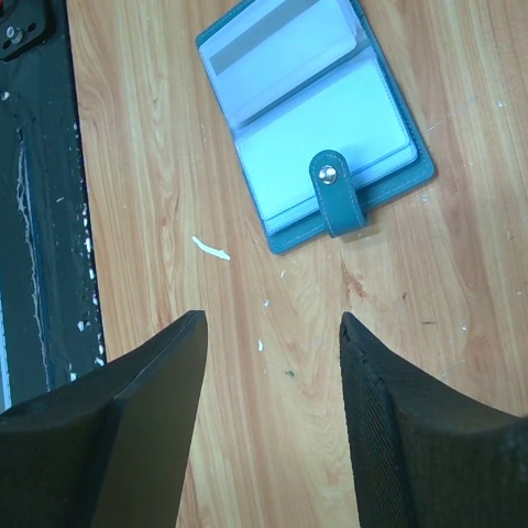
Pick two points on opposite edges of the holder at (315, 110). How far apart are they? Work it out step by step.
Actual size ~ 10.2 cm
Opposite edges: (233, 139), (395, 81)
Size in the image = sqrt((395 - 233)**2 + (139 - 81)**2) = 172 px
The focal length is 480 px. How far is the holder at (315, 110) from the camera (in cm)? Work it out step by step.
Depth = focal length * actual size / size in the image = 480 * 10.2 / 172 = 28.5 cm
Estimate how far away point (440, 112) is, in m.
0.24
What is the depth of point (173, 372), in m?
0.11
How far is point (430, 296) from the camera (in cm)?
24.3
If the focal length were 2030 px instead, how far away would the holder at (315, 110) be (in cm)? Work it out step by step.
Depth = focal length * actual size / size in the image = 2030 * 10.2 / 172 = 120.4 cm
